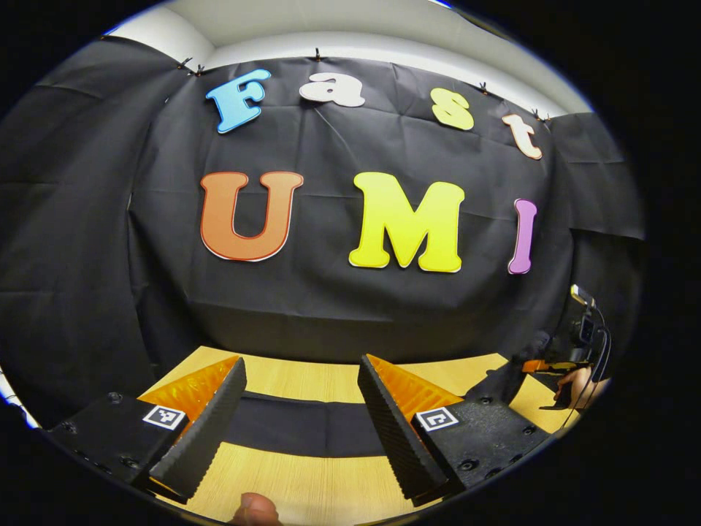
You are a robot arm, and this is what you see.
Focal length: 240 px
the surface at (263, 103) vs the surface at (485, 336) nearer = The surface at (263, 103).
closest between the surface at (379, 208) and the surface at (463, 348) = The surface at (379, 208).
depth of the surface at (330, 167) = 62.6 centimeters.
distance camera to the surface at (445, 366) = 71.5 centimeters.
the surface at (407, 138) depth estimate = 64.4 centimeters.
